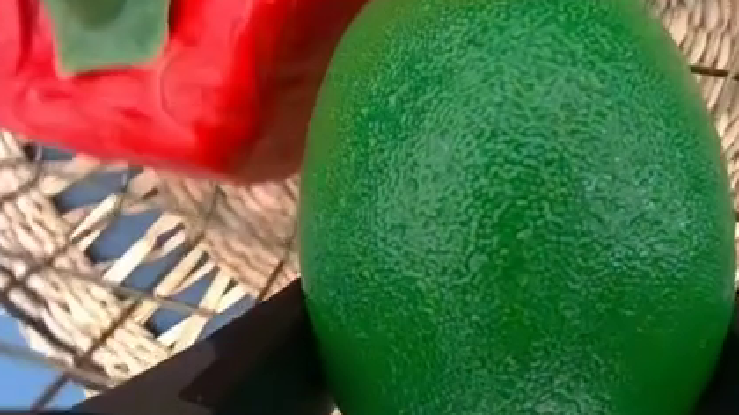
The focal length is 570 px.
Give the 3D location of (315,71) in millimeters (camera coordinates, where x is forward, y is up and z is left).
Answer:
(102, 24, 9)

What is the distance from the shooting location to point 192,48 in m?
0.09

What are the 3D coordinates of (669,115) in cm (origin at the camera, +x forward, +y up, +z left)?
(6.5, 1.1, -3.6)

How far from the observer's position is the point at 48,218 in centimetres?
17.7

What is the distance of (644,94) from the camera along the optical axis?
0.209ft

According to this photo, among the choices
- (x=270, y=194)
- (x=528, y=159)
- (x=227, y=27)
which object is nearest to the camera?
(x=528, y=159)

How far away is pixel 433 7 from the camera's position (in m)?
0.07

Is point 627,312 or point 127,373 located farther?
point 127,373

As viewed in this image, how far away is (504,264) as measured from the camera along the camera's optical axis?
66 millimetres

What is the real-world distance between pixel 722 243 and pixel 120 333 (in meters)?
0.17

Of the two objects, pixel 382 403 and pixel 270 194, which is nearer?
pixel 382 403

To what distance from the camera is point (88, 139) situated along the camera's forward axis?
96 mm

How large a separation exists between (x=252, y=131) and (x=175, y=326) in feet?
0.36

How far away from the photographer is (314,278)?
8.0 centimetres

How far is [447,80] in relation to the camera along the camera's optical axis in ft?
0.22

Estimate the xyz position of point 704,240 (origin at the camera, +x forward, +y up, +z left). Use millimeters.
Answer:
(66, -4, -41)

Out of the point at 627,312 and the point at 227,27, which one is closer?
the point at 627,312

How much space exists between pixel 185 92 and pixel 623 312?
6.9cm

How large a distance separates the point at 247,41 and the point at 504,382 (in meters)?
0.06

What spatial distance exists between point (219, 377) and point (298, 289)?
29 mm

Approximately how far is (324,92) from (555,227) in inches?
1.49

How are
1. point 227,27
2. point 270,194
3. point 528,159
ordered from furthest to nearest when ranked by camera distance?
point 270,194 → point 227,27 → point 528,159

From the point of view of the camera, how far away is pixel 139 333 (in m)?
0.18
